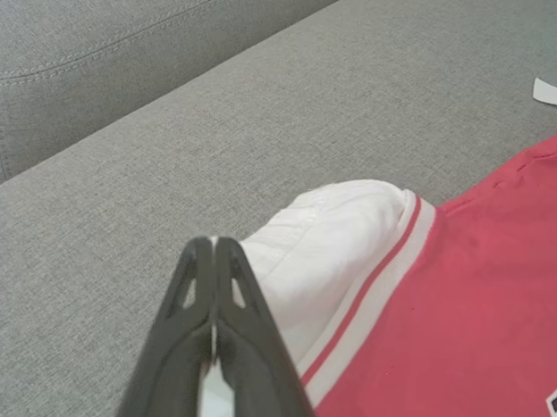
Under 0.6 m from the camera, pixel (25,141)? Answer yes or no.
Yes
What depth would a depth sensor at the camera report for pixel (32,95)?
0.335 m
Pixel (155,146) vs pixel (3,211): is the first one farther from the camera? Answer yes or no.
Yes
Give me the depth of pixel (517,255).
0.244 m
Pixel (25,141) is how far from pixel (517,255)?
0.365 m
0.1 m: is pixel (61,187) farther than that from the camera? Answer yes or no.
Yes
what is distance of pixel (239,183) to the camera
0.251 m
